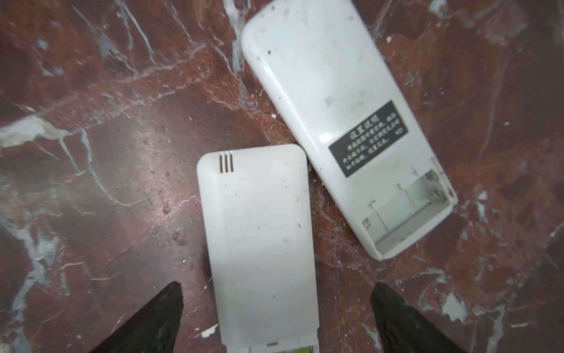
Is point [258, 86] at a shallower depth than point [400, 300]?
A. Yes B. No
B. No
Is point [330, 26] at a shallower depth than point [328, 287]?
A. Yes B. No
A. Yes
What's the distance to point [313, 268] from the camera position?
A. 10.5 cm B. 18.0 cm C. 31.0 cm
A. 10.5 cm
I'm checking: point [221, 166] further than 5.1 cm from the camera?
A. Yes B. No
A. Yes
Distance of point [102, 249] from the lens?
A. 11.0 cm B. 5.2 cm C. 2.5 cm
A. 11.0 cm
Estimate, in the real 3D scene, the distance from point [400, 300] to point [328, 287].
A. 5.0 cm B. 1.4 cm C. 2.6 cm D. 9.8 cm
A. 5.0 cm
